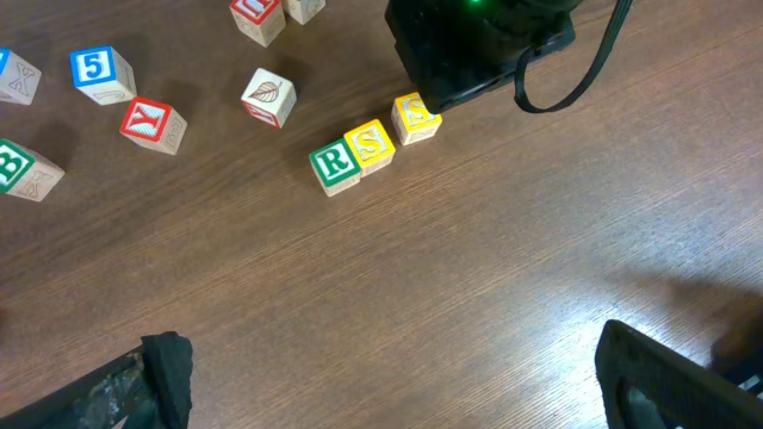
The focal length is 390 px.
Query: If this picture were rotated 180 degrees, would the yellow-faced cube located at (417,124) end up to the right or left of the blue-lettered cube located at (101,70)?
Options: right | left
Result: left
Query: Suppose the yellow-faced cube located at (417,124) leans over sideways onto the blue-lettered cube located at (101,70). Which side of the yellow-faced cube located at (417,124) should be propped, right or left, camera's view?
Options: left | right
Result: left
